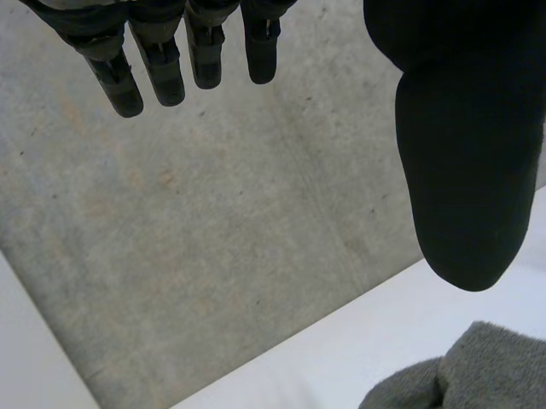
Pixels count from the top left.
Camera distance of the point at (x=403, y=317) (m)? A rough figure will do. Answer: 0.59 m.
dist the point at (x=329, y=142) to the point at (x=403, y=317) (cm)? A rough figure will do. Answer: 37 cm.
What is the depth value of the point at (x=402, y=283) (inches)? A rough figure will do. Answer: 28 in.
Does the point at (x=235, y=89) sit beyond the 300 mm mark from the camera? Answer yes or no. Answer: Yes.
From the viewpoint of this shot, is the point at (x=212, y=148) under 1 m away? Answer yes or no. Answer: Yes.
